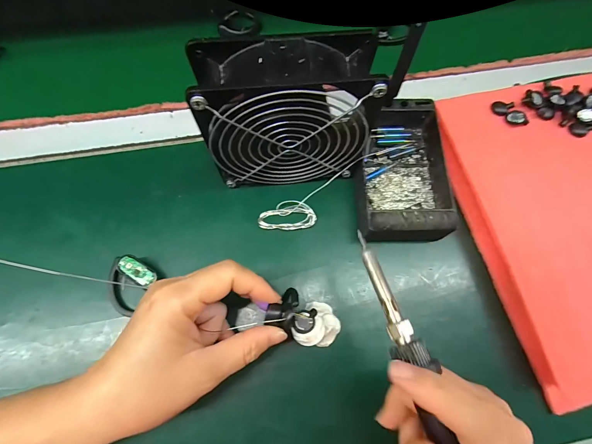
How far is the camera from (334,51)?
0.188 m

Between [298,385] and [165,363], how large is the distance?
114mm

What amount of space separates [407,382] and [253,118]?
0.168m

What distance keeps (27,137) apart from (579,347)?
50.9 centimetres

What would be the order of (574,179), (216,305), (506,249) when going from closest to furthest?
1. (216,305)
2. (506,249)
3. (574,179)

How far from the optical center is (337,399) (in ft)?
0.753

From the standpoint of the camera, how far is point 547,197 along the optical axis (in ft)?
0.839

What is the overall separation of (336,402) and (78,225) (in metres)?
0.258

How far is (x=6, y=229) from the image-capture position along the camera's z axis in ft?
0.836

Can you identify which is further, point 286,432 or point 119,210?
point 119,210

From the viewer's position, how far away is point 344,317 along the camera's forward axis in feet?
0.816

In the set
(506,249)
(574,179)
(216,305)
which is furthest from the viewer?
(574,179)

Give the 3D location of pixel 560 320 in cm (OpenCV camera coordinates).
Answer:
(19.8, 7.4, 22.6)

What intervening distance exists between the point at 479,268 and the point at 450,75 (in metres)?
0.207

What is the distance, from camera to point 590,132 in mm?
274

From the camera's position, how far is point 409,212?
0.778 feet

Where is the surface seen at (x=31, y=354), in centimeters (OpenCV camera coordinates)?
(-20.1, 10.0, 22.8)

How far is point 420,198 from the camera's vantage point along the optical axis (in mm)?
267

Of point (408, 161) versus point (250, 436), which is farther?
point (408, 161)

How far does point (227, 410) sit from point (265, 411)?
0.028m

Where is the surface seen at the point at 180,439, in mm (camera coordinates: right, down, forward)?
(-82, 155, 215)

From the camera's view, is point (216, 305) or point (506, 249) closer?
point (216, 305)

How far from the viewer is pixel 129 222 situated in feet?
0.869
